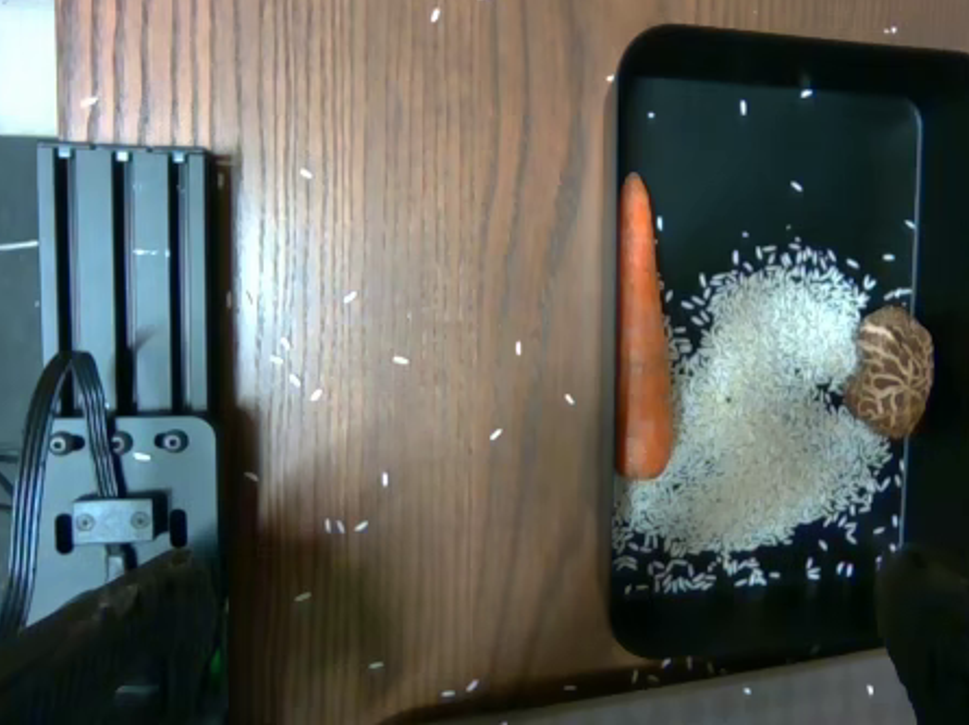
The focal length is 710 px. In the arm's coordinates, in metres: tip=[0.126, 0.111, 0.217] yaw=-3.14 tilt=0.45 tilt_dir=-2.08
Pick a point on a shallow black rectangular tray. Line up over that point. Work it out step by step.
Shallow black rectangular tray: at (869, 123)
Where the gripper would land: (428, 374)
Offset right in the image ≈ 0.215 m
Offset up in the image ≈ 0.122 m
Image right, in the arm's axes = (cos(yaw), sin(yaw)) = (cos(-3.14), sin(-3.14)) = (-1.000, -0.002)
Image up, in the arm's axes = (-sin(yaw), cos(yaw)) = (0.002, -1.000)
Move = offset right × image right + offset up × image up = 0.215 × (-1.000, -0.002) + 0.122 × (0.002, -1.000) = (-0.215, -0.122) m
Goal = tip + move = (0.126, 0.111) + (-0.215, -0.122) = (-0.089, -0.011) m
Distance to move = √((-0.215)² + (-0.122)²) = 0.247 m
Lined up already (within 0.02 m)? 0.247 ≥ 0.02, so no
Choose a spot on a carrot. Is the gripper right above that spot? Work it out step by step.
Carrot: at (645, 384)
Where the gripper would land: (428, 374)
Offset right in the image ≈ 0.091 m
Offset up in the image ≈ -0.002 m
Image right, in the arm's axes = (cos(yaw), sin(yaw)) = (cos(-3.14), sin(-3.14)) = (-1.000, -0.002)
Image up, in the arm's axes = (-sin(yaw), cos(yaw)) = (0.002, -1.000)
Move = offset right × image right + offset up × image up = 0.091 × (-1.000, -0.002) + (-0.002) × (0.002, -1.000) = (-0.091, 0.002) m
Goal = tip + move = (0.126, 0.111) + (-0.091, 0.002) = (0.035, 0.113) m
Distance to move = √((-0.091)² + 0.002²) = 0.091 m
Lined up (within 0.02 m)? 0.091 ≥ 0.02, so no
